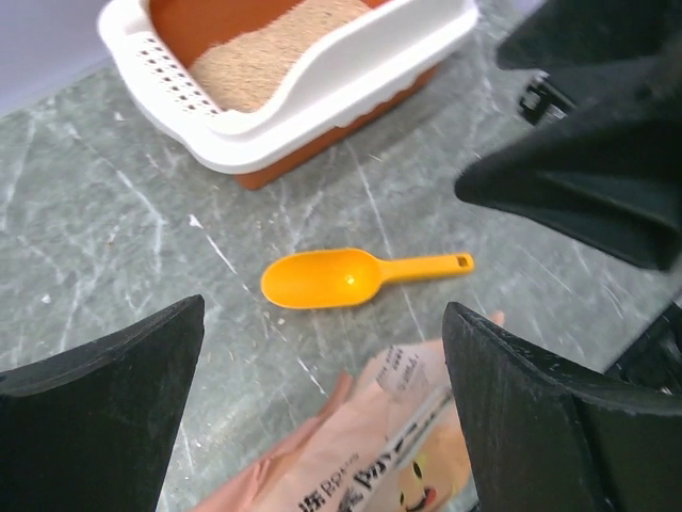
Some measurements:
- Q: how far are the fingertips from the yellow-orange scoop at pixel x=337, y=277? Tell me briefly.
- Measured at the fingertips, my distance to the yellow-orange scoop at pixel x=337, y=277 is 11.7 inches.
